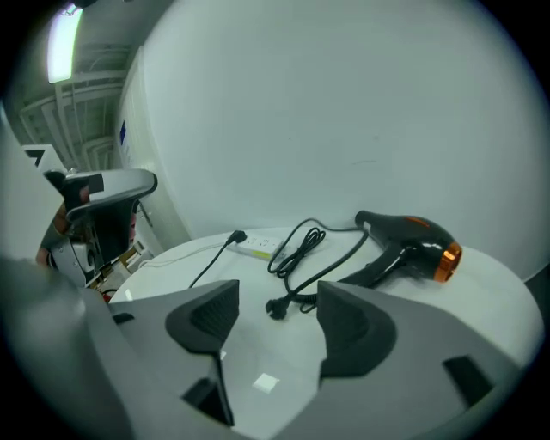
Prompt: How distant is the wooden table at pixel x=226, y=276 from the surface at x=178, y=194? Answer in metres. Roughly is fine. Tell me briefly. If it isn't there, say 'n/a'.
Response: n/a

